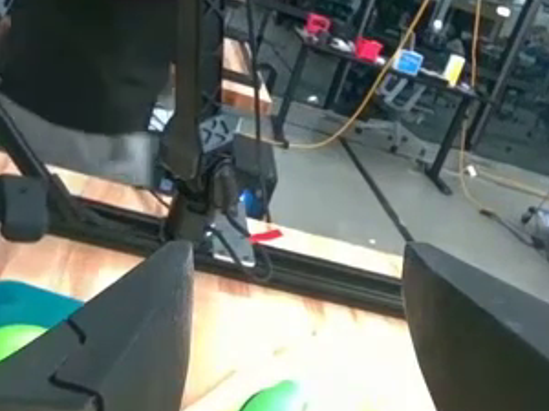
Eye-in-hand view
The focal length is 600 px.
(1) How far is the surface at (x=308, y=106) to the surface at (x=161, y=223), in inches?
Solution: Straight line: 156.5 in.
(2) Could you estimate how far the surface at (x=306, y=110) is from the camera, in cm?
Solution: The camera is 461.0 cm from the surface at (x=306, y=110).
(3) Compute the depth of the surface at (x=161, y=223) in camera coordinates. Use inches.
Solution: Maybe 28.7 in.
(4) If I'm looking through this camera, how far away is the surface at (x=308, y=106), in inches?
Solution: It's 181.2 in away.
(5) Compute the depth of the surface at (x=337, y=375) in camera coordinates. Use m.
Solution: 0.596 m.
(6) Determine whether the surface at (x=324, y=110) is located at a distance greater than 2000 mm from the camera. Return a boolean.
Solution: true
